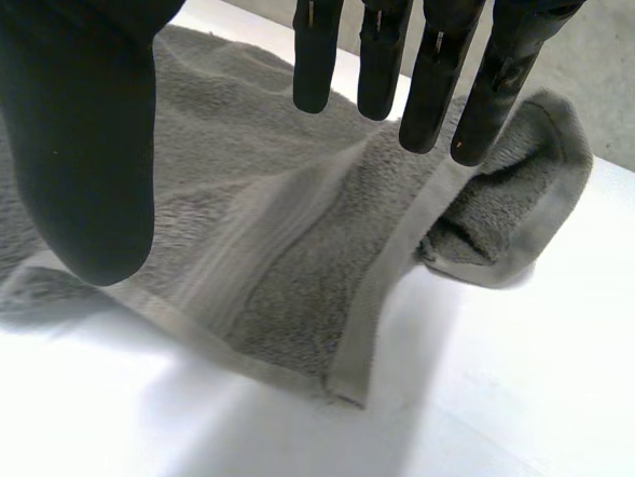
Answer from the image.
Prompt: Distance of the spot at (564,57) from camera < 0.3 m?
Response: No

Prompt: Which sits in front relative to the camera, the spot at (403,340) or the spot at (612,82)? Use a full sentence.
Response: Of the spot at (403,340) and the spot at (612,82), the lower depth value goes to the spot at (403,340).

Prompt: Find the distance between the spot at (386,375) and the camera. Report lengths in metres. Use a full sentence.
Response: Judging by eye, the spot at (386,375) is 0.260 m from the camera.

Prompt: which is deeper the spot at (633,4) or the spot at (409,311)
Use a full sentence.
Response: Comparing the spot at (633,4) with the spot at (409,311), the object at greater depth is the spot at (633,4).

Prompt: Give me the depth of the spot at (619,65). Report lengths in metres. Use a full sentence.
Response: The distance between the lens and the spot at (619,65) is 0.529 m.

